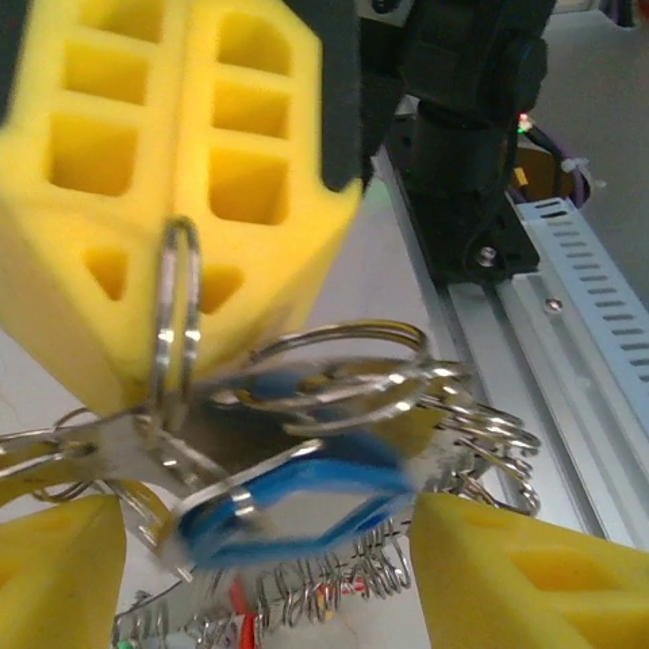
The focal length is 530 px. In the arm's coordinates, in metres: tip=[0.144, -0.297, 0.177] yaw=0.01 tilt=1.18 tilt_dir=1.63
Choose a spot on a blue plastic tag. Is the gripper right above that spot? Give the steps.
Blue plastic tag: pixel (292, 498)
Going straight down, the gripper lands at: (267, 521)
Gap right in the picture ≈ 0.006 m
Gap up in the picture ≈ -0.007 m (measured parallel to the ground, though from here the point appears above the landing spot)
Picture right, in the arm's axes = (cos(yaw), sin(yaw)) = (cos(0.01), sin(0.01)) = (1.000, 0.010)
Picture up, in the arm's axes = (-sin(yaw), cos(yaw)) = (-0.010, 1.000)
Move = gap right · picture right + gap up · picture up = 0.006 · (1.000, 0.010) + (-0.007) · (-0.010, 1.000) = (0.006, -0.007) m
New position = tip + move = (0.144, -0.297) + (0.006, -0.007) = (0.150, -0.304) m
Length of the move = √(0.006² + (-0.007)²) = 0.009 m
Lined up (within 0.02 m)? 0.009 < 0.02, so yes
